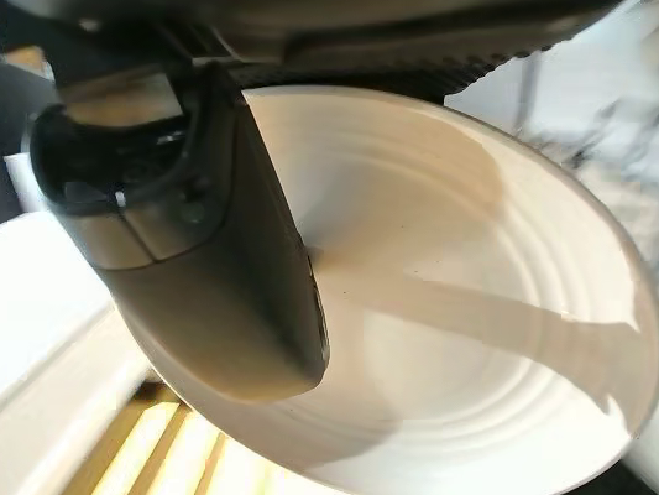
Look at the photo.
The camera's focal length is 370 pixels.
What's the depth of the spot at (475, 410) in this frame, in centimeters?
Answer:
12.9cm
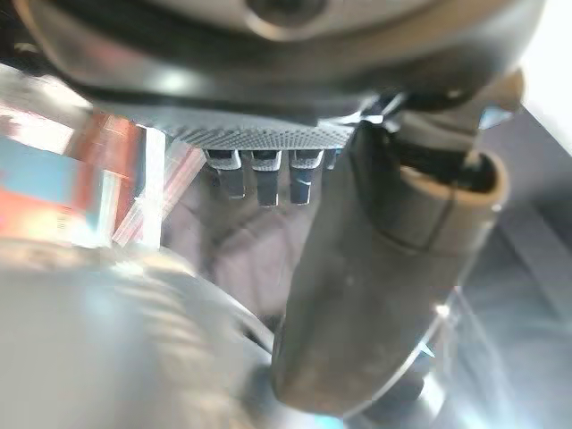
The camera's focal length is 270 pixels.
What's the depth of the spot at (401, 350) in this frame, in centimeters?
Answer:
9.1cm
